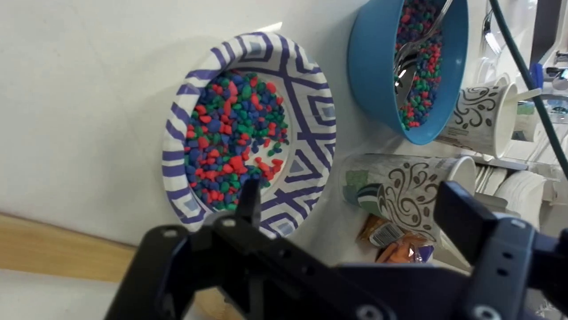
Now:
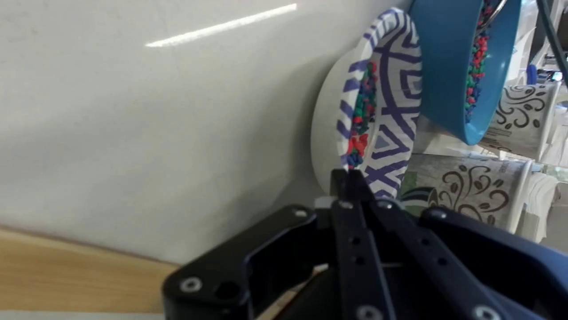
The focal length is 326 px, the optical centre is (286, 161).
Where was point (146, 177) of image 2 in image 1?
[92, 174]
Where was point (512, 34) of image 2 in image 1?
[463, 39]
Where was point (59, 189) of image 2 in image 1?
[20, 182]
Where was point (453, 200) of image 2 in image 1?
[397, 194]
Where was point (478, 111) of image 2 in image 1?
[434, 113]
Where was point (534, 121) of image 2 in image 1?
[486, 120]
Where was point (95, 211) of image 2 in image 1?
[50, 199]
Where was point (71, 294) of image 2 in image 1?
[30, 259]
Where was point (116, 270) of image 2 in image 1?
[68, 245]
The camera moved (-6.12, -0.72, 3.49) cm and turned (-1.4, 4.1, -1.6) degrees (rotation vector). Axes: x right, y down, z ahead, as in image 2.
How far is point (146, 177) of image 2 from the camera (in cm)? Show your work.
Same point in image 1: (92, 174)
Lens distortion: small
Corrected for the turn = (92, 174) rotated by (1.4, -4.1, 1.6) degrees = (59, 160)
Shift in x = 59 - 146 = -87 px
Pixels from centre = 59 - 286 = -227 px
Depth = (focal length * move right - pixels from centre * move ahead) / shift = (326 * (-6.12) - (-227) * 3.49) / (-87) = (-1995.12 - (-792.23)) / (-87) = -1202.89 / (-87) = 13.8 cm
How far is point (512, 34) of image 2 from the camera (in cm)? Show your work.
Same point in image 1: (463, 39)
Lens distortion: small
Corrected for the turn = (463, 39) rotated by (1.4, -4.1, 1.6) degrees = (439, 39)
Shift in x = 439 - 512 = -73 px
Pixels from centre = 439 - 286 = 153 px
Depth = (focal length * move right - pixels from centre * move ahead) / shift = (326 * (-6.12) - 153 * 3.49) / (-73) = (-1995.12 - 533.97) / (-73) = -2529.09 / (-73) = 34.6 cm
